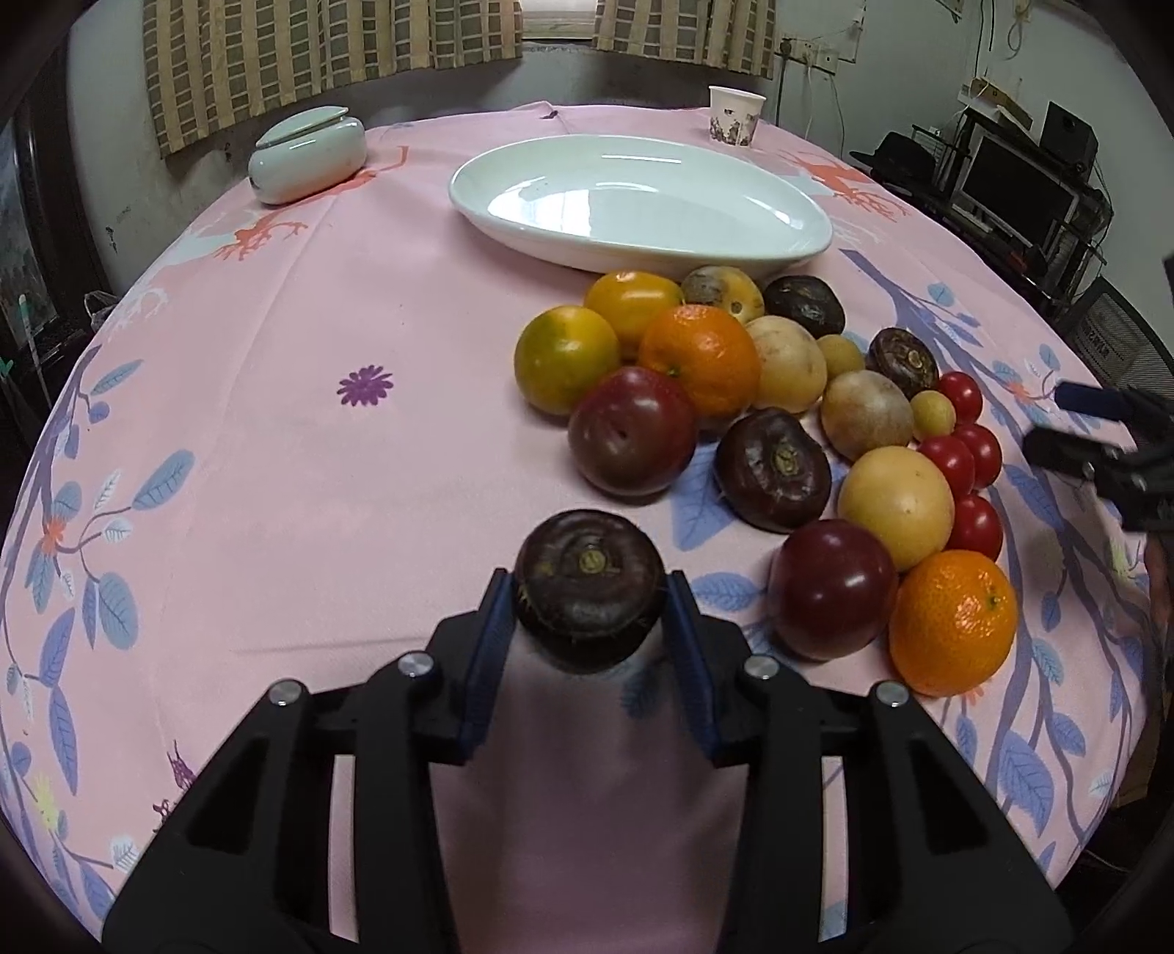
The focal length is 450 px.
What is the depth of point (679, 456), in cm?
13.1
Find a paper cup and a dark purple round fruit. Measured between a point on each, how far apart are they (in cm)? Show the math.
Paper cup: at (735, 111), depth ≈ 39.7 cm
Dark purple round fruit: at (588, 574), depth ≈ 10.7 cm
Offset across the image ≈ 48.9 cm
Depth offset = 39.7 − 10.7 = 29.0 cm
Total distance = √(offset across the image² + depth offset²) = √(48.9² + 29.0²) = 56.9 cm
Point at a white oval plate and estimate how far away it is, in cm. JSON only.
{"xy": [593, 203], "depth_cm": 28.1}
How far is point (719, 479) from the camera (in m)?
0.141
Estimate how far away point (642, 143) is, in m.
0.329
